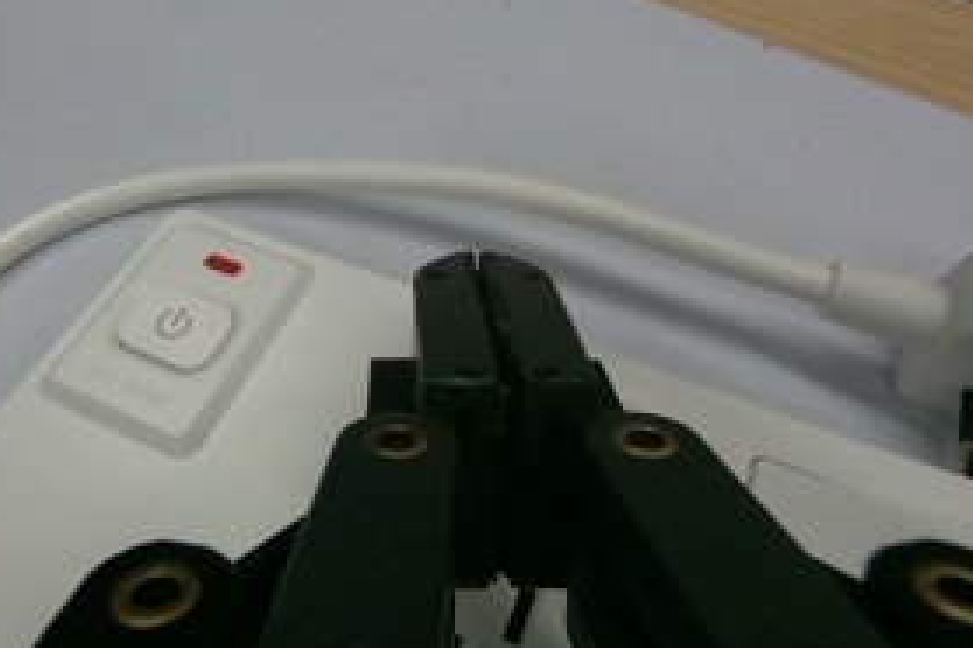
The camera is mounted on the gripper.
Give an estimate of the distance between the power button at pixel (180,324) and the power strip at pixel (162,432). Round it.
2 centimeters
